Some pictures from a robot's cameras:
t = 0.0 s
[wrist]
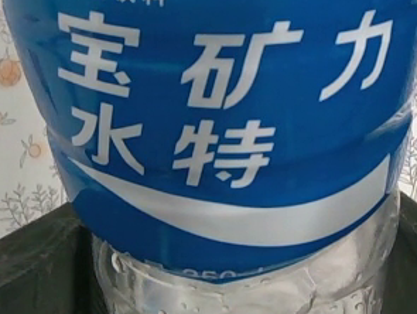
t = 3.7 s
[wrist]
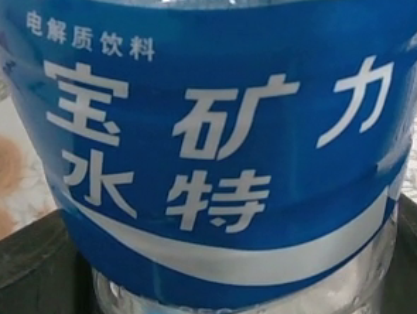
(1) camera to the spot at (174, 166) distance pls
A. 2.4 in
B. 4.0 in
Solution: A.
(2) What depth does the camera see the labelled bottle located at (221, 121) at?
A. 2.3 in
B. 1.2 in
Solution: A.
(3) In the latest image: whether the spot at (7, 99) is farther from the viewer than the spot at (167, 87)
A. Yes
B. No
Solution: A.
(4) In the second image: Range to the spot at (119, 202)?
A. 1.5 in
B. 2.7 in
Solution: B.
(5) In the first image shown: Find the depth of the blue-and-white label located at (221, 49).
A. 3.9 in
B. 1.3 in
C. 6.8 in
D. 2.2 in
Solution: D.
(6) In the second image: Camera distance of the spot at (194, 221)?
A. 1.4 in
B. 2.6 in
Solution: B.
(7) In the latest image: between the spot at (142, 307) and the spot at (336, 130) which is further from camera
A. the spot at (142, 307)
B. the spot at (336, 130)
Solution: A.
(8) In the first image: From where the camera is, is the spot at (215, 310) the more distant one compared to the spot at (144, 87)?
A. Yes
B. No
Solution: A.
